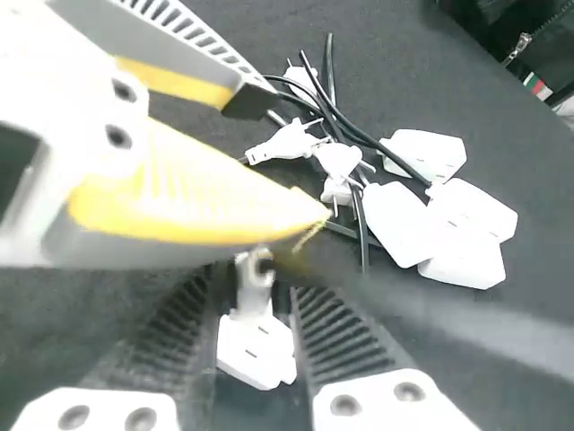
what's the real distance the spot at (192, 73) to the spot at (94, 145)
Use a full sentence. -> As the crow flies, the spot at (192, 73) to the spot at (94, 145) is 6.5cm.
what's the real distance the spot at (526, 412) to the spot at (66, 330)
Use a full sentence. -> As the crow flies, the spot at (526, 412) to the spot at (66, 330) is 24.7cm.
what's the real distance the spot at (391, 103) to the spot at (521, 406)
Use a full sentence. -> As the crow flies, the spot at (391, 103) to the spot at (521, 406) is 22.4cm.
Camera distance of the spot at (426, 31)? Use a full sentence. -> The camera is separated from the spot at (426, 31) by 39.5cm.
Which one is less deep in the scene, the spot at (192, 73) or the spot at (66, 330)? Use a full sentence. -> Of the spot at (66, 330) and the spot at (192, 73), the one nearer the lens is the spot at (192, 73).
